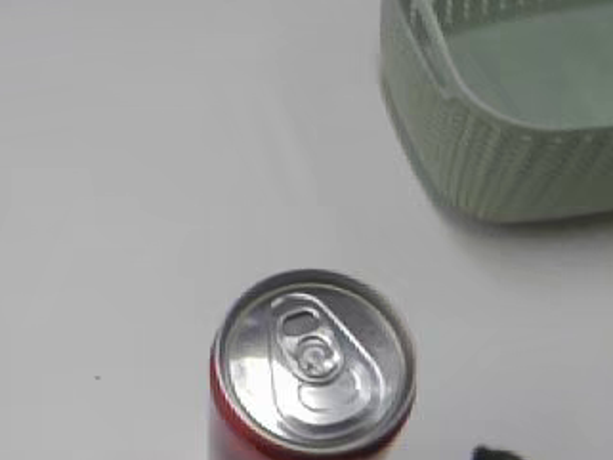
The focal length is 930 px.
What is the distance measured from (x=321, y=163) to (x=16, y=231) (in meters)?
0.144

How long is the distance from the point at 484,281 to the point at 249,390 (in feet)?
0.706

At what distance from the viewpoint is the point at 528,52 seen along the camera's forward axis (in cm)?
51.0

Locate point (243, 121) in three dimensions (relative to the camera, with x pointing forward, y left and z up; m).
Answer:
(0.448, 0.030, 0.052)

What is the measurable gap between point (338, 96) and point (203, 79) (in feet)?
0.219

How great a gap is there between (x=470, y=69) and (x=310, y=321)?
294 millimetres

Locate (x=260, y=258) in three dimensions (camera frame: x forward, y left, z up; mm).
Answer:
(412, 20, -13)

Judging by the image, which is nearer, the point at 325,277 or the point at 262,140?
the point at 325,277

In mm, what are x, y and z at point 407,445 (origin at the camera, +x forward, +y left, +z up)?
(381, -40, -87)

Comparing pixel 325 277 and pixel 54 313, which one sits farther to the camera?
pixel 54 313

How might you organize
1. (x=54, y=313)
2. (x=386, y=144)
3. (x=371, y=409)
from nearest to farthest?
(x=371, y=409), (x=54, y=313), (x=386, y=144)

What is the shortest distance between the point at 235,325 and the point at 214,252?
0.175 meters

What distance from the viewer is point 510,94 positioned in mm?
493

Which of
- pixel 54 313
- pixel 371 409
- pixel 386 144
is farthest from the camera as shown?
pixel 386 144

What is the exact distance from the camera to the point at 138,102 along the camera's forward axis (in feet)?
1.456

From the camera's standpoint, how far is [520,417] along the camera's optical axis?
1.291 ft

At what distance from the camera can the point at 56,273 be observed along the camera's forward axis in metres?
0.392

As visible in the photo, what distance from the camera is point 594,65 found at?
0.510 metres

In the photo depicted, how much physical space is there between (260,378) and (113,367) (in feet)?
0.530

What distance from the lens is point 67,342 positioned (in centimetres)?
37.7

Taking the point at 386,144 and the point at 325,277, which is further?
the point at 386,144

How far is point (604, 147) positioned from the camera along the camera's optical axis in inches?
14.96

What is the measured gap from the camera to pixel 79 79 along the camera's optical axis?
44.6 cm
